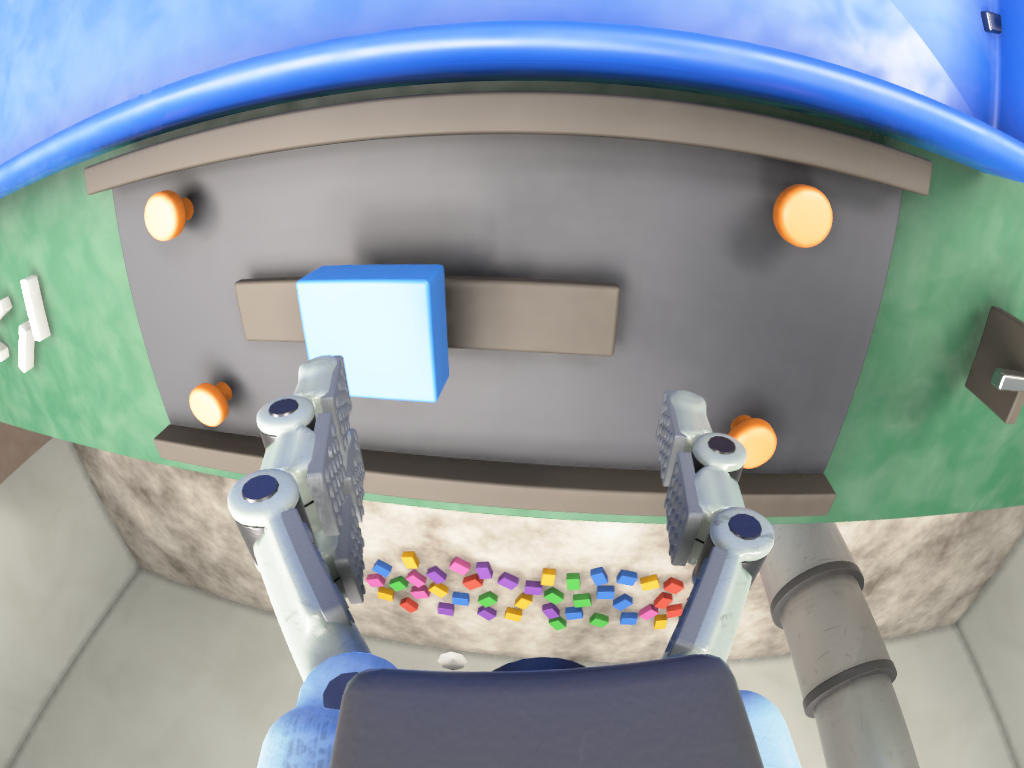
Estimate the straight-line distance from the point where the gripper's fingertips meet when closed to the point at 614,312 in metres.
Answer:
0.096

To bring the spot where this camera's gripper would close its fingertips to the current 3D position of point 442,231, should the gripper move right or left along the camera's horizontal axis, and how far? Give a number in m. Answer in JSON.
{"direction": "left", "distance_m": 0.032}

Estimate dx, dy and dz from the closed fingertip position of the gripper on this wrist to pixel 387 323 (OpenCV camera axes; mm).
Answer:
(-49, -37, 46)

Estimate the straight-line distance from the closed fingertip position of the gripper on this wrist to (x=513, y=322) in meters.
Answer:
0.088

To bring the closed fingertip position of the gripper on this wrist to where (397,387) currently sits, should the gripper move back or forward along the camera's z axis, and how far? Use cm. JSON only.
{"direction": "forward", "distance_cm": 6.0}

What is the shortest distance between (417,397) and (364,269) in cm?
6.0

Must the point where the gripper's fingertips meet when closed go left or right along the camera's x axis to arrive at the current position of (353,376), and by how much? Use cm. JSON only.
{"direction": "left", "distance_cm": 6.8}

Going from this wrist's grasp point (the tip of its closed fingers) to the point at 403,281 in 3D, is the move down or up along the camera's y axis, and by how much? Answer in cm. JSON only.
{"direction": "up", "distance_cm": 5.2}

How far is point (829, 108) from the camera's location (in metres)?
0.150

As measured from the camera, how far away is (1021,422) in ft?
0.800

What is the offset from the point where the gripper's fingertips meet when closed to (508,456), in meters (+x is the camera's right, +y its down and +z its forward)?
(-0.001, 0.030, 0.132)

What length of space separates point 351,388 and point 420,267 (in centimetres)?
6.2

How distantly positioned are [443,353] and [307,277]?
0.069m

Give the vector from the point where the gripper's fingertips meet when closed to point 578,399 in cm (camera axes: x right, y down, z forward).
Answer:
(3.6, -0.4, 10.9)

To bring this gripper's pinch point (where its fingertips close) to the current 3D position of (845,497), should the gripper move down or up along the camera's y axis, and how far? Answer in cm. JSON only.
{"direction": "down", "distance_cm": 7.2}

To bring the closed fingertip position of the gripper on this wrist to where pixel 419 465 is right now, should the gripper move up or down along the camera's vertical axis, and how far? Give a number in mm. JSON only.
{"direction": "down", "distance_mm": 35}

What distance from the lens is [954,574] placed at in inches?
52.29

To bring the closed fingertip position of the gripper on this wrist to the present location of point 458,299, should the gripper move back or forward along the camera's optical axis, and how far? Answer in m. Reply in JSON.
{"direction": "forward", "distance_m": 0.075}

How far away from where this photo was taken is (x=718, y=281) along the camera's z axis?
0.707 feet

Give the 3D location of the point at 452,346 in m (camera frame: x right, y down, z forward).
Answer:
(-0.029, -0.018, 0.232)
